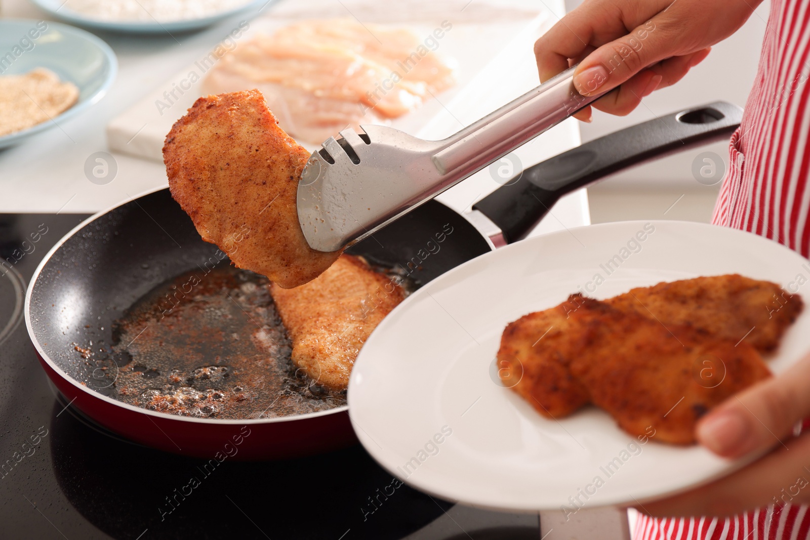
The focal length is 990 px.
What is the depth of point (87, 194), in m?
0.692
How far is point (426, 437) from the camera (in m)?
0.367
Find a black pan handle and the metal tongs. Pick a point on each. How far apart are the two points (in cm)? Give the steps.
Black pan handle: pixel (602, 162), depth ≈ 56.5 cm
Metal tongs: pixel (414, 163), depth ≈ 43.9 cm
Offset in the image plane ≈ 10.9 cm
Depth offset = 56.5 − 43.9 = 12.6 cm
Total distance = √(offset in the image plane² + depth offset²) = √(10.9² + 12.6²) = 16.7 cm
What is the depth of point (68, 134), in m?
0.761
